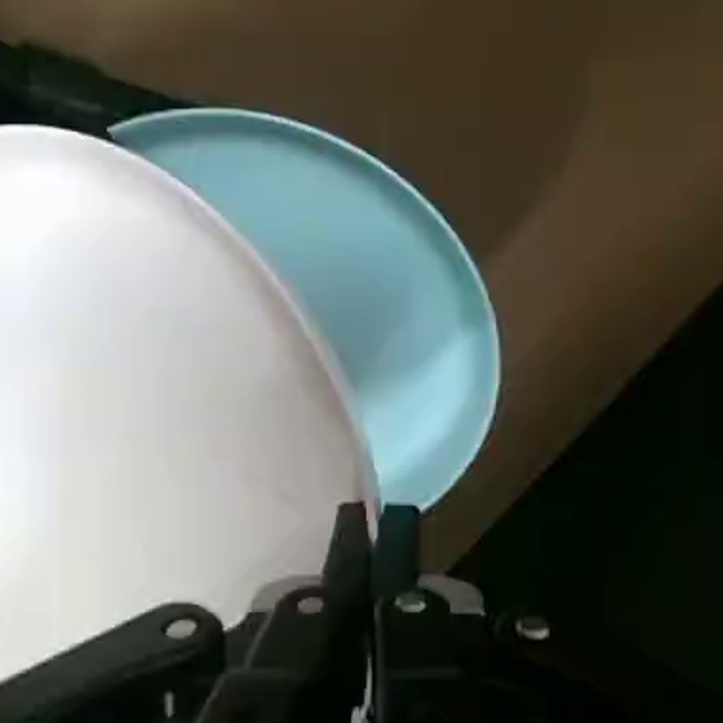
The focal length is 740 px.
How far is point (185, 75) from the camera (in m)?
0.26
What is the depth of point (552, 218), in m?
0.43
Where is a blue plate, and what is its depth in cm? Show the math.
Location: (374, 313)
Endpoints: (228, 110), (480, 450)
Span in the image = √((480 - 228)² + (450 - 110)²) = 423 px
Real span ≈ 14.8 cm
Depth = focal length · real span / span in the image = 740 · 14.8 / 423 = 25.9 cm
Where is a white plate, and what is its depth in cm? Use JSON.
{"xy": [77, 411], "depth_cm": 18.2}
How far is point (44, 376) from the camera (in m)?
0.18
